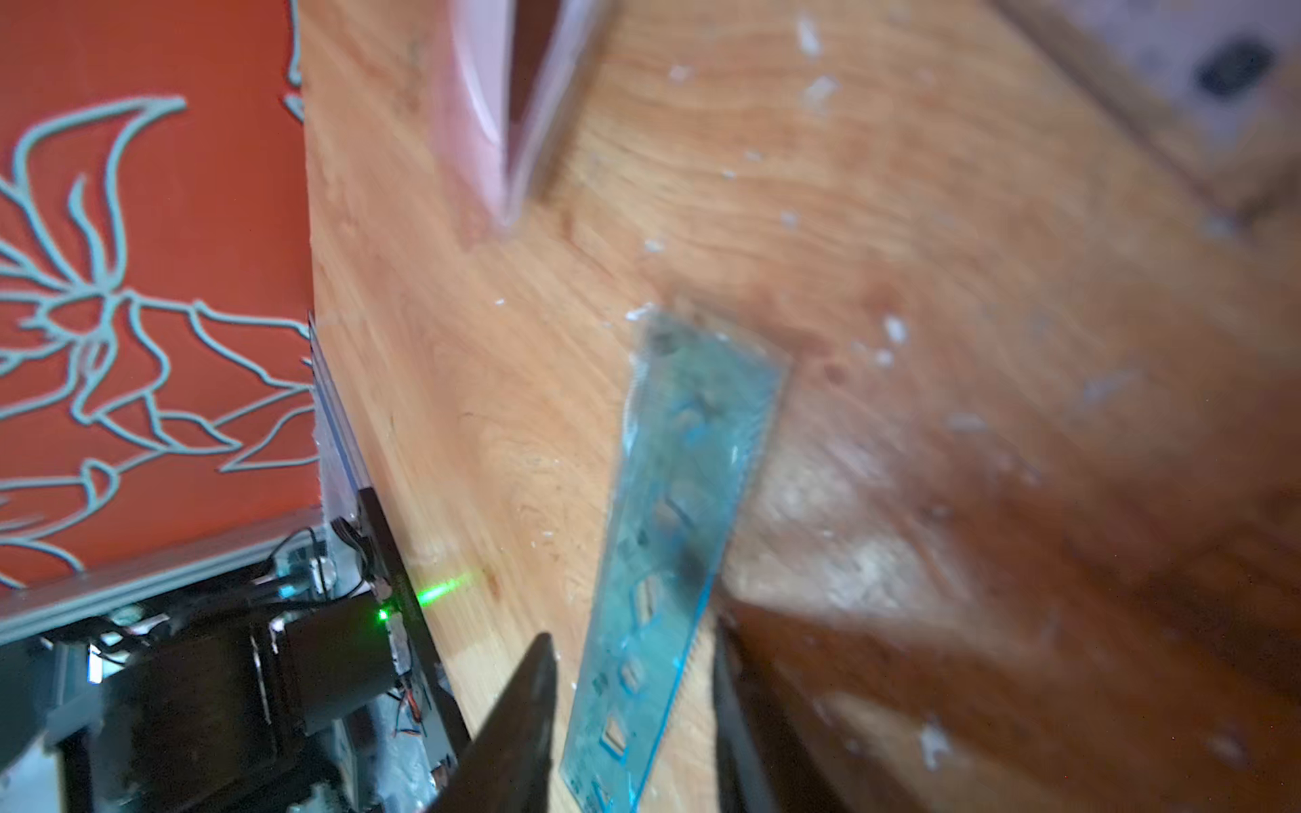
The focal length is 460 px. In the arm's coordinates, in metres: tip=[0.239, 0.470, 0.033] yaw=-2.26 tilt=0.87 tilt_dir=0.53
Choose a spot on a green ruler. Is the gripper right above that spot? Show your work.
Green ruler: at (677, 534)
Where the gripper would land: (686, 624)
Offset right in the image ≈ -0.002 m
Offset up in the image ≈ 0.020 m
Image right, in the arm's axes = (cos(yaw), sin(yaw)) = (cos(-2.26), sin(-2.26)) = (-0.636, -0.772)
Image up, in the arm's axes = (-sin(yaw), cos(yaw)) = (0.772, -0.636)
Move = offset right × image right + offset up × image up = -0.002 × (-0.636, -0.772) + 0.020 × (0.772, -0.636) = (0.017, -0.011) m
New position = tip + move = (0.239, 0.470) + (0.017, -0.011) = (0.256, 0.459) m
Length of the move = √(0.017² + (-0.011)²) = 0.02025 m
Lined up (within 0.02 m)? 0.02025 ≥ 0.02, so no
